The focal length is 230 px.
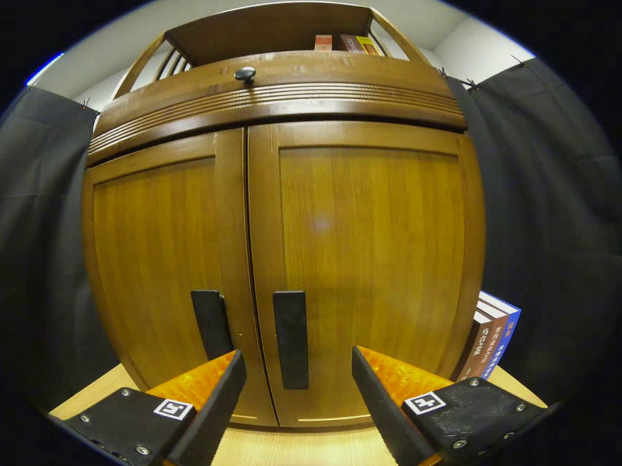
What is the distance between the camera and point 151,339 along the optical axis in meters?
0.240

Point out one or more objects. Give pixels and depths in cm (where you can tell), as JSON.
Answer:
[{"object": "wooden shoe cabinet", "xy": [330, 220], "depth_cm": 22.7}, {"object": "round knob", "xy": [245, 74]}]

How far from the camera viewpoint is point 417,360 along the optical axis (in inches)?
9.84

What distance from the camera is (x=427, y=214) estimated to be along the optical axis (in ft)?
0.755

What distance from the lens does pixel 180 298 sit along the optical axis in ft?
0.767

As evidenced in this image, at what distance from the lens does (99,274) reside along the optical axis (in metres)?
0.223

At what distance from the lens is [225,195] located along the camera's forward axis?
0.732 ft

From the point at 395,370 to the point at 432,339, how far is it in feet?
0.672

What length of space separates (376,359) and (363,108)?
0.901ft

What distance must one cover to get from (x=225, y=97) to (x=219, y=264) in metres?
0.237

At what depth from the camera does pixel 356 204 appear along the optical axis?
226mm

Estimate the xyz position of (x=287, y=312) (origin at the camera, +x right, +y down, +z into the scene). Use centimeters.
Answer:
(-2.4, 9.5, 22.4)

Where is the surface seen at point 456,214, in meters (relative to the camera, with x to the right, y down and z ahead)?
(0.176, -0.028, 0.231)

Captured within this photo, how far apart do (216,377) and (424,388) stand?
11.0cm

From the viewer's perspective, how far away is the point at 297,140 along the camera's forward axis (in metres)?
0.218
